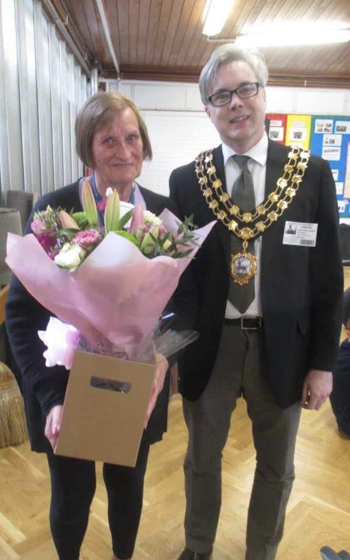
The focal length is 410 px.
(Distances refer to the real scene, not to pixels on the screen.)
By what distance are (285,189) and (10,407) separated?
194 centimetres

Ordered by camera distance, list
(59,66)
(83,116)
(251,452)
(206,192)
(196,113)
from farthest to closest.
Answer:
(196,113) > (59,66) > (251,452) > (206,192) > (83,116)

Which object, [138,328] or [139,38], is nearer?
[138,328]

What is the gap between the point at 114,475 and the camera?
119 cm

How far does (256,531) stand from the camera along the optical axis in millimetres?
1426

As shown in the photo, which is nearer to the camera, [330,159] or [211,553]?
[211,553]

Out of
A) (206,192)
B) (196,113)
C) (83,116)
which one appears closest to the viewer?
(83,116)

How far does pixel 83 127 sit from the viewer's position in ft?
3.62

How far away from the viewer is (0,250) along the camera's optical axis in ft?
7.68

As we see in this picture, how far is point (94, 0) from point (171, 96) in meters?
2.97

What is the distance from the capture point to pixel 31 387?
1046 millimetres

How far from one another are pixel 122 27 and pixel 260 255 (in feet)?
15.7

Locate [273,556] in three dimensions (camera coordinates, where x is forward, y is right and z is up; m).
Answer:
(1.45, 0.35, -0.98)

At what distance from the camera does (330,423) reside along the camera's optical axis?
2607 millimetres

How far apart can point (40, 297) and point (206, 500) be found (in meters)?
1.03

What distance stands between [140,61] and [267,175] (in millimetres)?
5909

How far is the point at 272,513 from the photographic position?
54.5 inches

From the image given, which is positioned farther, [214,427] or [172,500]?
[172,500]

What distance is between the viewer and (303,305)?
1262mm

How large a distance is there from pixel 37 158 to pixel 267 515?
3.57 metres

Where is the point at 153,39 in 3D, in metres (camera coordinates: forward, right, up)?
(5.32, -0.28, 3.14)

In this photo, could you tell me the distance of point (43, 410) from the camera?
103 centimetres

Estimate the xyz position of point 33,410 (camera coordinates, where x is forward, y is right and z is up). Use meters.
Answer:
(1.12, -0.39, -0.36)
